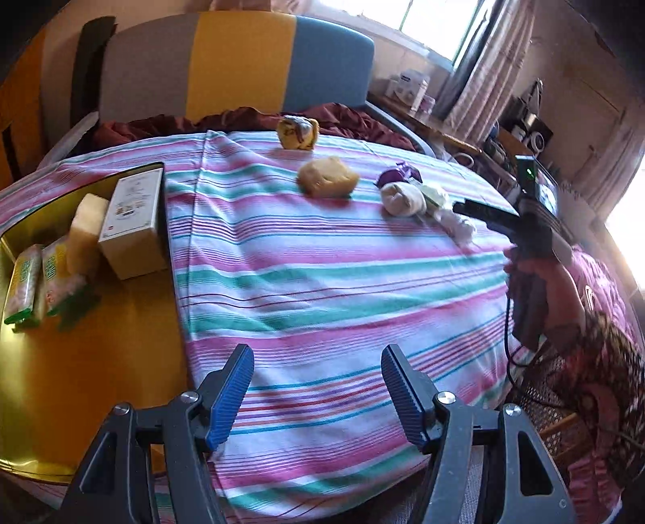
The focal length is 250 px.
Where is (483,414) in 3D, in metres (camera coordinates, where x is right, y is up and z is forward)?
(0.059, -0.048, 0.064)

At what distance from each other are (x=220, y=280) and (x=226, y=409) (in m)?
0.140

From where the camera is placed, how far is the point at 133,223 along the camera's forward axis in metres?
0.150

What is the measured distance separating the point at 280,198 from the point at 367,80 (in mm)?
968

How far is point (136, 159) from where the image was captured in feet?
0.939

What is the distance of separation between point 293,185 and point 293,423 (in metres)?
0.273

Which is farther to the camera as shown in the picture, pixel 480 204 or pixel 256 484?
pixel 480 204

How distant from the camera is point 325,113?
0.566 m

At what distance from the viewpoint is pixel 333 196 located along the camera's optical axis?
31.7cm

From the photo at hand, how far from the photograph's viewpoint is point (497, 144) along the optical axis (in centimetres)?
140.1

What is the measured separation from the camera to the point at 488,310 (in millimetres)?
270

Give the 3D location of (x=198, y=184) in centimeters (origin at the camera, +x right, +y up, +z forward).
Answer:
(-14.5, 11.9, 26.4)

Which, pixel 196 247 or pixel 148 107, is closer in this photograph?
pixel 196 247

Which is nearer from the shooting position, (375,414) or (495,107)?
(375,414)

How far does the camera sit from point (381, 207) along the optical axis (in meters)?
0.340

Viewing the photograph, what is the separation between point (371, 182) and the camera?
1.266ft

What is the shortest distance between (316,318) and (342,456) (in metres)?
0.110

